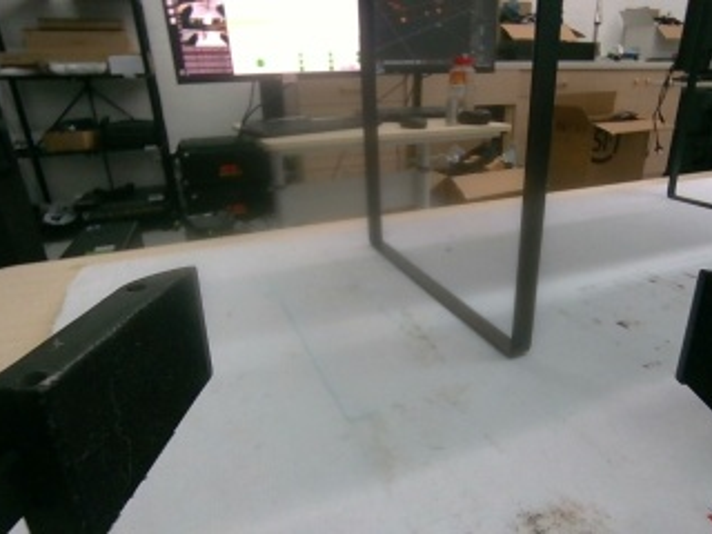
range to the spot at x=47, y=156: 2.77 m
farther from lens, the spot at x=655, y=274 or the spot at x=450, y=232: the spot at x=450, y=232
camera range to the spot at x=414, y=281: 0.33 m
